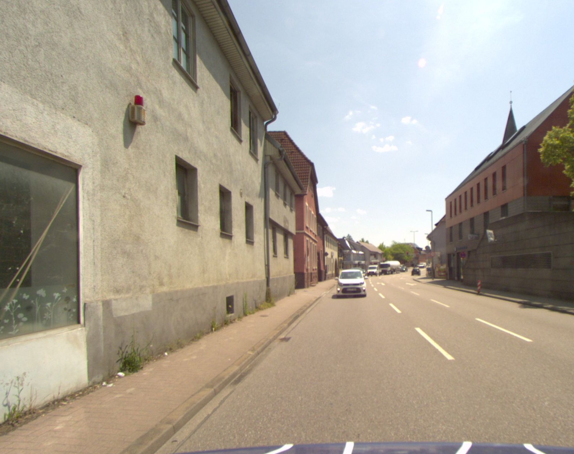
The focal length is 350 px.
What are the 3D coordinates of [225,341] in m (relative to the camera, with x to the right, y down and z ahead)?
(-1.24, 2.45, 7.52)

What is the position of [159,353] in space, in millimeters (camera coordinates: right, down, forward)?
(-2010, 2066, 5925)

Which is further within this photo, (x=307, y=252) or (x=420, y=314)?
(x=307, y=252)

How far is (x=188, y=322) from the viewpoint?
694 centimetres

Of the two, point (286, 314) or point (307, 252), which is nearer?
point (286, 314)

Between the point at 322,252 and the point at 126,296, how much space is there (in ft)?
112

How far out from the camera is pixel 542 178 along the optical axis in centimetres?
2002

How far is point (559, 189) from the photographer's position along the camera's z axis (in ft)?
64.7

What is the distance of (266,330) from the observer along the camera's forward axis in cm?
878

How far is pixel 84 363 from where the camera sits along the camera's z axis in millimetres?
4412

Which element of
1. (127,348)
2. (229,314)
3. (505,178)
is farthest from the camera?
(505,178)

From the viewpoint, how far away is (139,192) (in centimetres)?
584

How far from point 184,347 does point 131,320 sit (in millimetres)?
1700

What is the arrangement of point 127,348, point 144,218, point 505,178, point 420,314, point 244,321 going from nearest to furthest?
point 127,348
point 144,218
point 244,321
point 420,314
point 505,178

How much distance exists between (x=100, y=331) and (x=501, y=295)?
62.5ft

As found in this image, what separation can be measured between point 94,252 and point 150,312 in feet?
4.64

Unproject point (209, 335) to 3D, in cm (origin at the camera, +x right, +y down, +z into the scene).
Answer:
(-163, 239, 780)

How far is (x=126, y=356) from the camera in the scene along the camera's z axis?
5.06 m

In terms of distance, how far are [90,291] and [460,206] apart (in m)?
35.4

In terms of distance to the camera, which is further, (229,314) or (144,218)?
(229,314)

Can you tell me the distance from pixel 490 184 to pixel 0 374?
29.6 meters

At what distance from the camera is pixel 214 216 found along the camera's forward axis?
8.69m

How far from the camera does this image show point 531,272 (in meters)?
15.1
